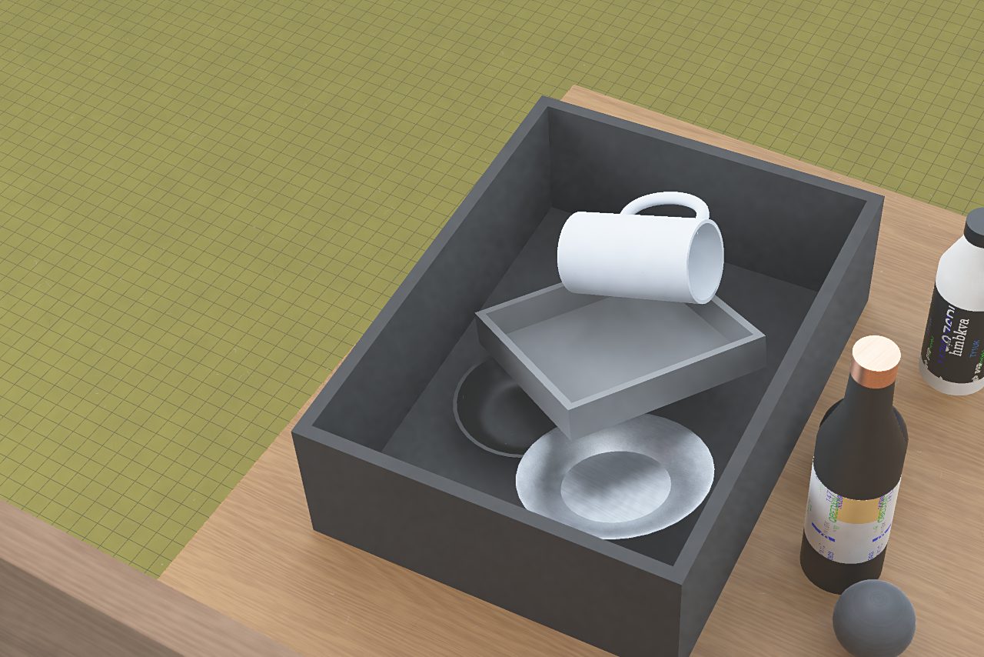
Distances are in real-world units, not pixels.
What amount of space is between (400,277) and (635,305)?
94.2 cm

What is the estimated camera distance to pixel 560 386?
1313 mm

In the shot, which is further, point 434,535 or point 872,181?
point 872,181

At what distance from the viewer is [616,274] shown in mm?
1323

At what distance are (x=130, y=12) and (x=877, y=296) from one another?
166.9 centimetres

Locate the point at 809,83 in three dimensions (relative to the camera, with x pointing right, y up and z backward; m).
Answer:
(0.473, 0.365, -2.531)

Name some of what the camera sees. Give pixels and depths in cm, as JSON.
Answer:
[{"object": "ball", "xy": [874, 619], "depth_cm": 115.4}, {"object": "plate", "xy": [617, 477], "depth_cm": 127.3}]

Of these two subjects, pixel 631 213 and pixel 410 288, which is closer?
pixel 410 288

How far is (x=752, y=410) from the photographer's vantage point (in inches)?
52.94

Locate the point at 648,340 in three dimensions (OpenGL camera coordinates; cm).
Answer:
(12.5, -0.9, -135.3)

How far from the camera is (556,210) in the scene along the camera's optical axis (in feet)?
4.951

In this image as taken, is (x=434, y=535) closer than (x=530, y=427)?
Yes

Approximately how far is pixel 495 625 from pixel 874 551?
0.275 metres

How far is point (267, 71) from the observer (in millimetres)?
2619

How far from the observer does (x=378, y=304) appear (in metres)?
2.276

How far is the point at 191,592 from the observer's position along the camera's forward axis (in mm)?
1262

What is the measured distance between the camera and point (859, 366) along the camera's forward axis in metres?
1.074

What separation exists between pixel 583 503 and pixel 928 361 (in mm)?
308
